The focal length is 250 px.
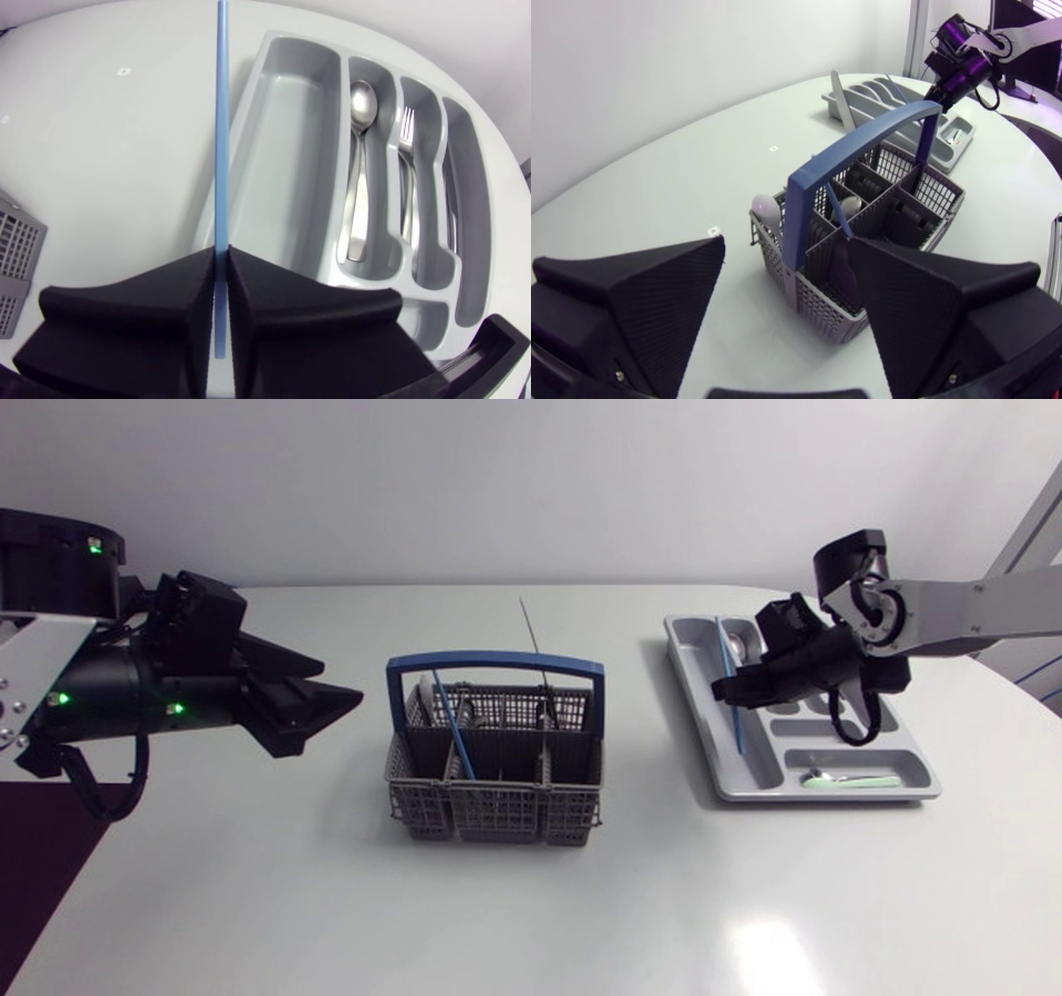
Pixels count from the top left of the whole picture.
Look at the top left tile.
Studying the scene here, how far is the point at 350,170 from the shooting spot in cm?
23.6

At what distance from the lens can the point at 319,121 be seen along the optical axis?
25.8 cm

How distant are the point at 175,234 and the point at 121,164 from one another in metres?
0.093

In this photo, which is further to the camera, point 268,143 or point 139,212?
point 268,143

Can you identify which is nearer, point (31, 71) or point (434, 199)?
point (434, 199)

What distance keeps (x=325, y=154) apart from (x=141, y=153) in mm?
176

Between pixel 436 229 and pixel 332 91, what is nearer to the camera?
pixel 436 229

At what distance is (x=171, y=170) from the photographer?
221 millimetres

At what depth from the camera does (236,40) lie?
309 mm

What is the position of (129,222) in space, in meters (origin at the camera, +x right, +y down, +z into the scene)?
(-0.119, 0.021, 0.197)

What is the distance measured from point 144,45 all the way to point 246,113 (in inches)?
9.96

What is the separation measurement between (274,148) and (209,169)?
65 mm

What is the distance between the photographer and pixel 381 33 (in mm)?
397

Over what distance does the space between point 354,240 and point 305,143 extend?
105mm

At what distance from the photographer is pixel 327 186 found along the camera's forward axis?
0.190m

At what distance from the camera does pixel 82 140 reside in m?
0.223

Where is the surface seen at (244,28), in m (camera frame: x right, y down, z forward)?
(-0.024, -0.265, 0.326)

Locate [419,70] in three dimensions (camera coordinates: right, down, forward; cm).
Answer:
(28.3, -21.7, 34.3)

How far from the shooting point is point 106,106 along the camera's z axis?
0.243 meters

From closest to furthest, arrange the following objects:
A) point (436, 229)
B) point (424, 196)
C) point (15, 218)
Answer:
point (15, 218) → point (436, 229) → point (424, 196)

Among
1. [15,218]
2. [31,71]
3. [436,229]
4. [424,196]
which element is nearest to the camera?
[15,218]

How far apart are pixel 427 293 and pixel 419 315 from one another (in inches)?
1.56

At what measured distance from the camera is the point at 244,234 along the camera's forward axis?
20.5 cm
